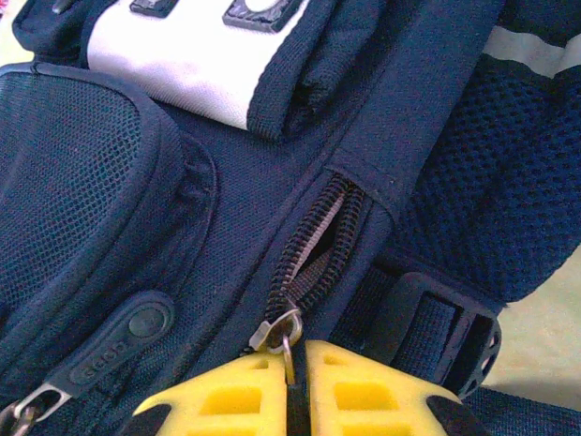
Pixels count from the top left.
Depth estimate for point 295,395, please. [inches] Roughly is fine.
3 in
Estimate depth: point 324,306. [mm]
91 mm
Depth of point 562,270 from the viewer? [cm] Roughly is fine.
16 cm
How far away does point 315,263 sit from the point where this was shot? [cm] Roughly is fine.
9 cm
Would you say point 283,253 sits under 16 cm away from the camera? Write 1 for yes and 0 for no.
1
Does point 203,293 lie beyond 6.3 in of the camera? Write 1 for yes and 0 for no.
0
